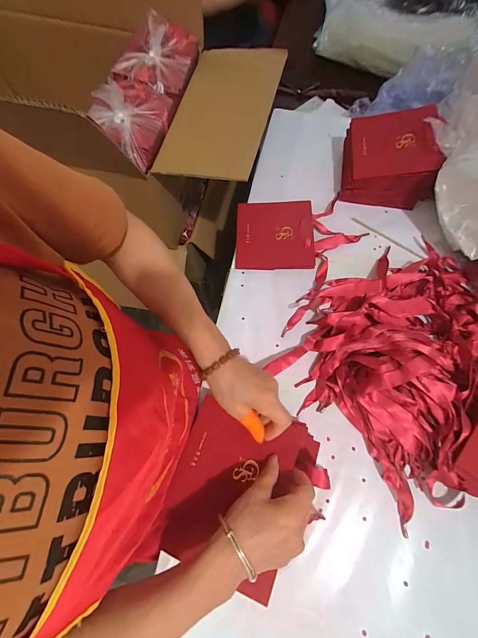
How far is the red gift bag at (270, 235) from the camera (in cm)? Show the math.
Opposite edges: (236, 235), (313, 235)
Real span ≈ 14.2 cm
Span in the image = 313 - 236 = 77 px
Focal length ≈ 280 px
Distance = focal length · real span / span in the image = 280 · 14.2 / 77 = 51.6 cm
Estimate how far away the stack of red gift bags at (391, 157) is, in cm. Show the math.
Opposite edges: (342, 159), (444, 158)
Real span ≈ 19.0 cm
Span in the image = √((444 - 342)² + (159 - 158)²) = 102 px
Distance = focal length · real span / span in the image = 280 · 19.0 / 102 = 52.2 cm
